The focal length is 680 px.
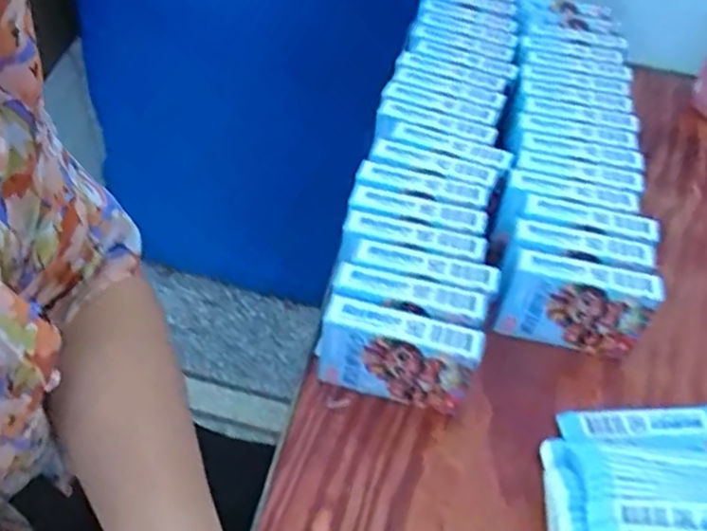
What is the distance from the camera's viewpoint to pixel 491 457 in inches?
16.30

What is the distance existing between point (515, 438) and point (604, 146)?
9.38 inches

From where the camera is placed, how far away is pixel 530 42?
61.2 centimetres

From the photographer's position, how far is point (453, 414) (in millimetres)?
432

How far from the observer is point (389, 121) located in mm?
527

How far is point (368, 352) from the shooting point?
401mm

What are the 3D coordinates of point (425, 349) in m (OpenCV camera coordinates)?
(0.041, 0.047, 0.387)

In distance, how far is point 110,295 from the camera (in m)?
0.35

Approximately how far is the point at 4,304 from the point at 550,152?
0.40 meters

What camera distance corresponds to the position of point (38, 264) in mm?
308

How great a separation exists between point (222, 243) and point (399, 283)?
35.28 inches

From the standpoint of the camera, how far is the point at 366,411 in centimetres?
43.2

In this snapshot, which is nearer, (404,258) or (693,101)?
(404,258)

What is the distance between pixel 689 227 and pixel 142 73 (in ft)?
2.87

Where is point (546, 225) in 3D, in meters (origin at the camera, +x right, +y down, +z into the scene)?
(0.131, -0.027, 0.463)

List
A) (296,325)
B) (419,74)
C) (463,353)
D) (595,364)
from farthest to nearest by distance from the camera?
(296,325)
(419,74)
(595,364)
(463,353)

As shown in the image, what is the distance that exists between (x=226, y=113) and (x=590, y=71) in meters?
0.67

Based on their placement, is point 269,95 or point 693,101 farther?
point 269,95

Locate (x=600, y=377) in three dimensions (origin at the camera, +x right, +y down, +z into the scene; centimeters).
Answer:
(16.8, 7.6, 46.5)

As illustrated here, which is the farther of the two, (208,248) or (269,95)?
(208,248)

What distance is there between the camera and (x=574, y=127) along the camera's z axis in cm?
54.1

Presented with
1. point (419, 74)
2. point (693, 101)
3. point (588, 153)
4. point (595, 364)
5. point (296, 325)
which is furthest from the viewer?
point (296, 325)

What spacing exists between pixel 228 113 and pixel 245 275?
319mm
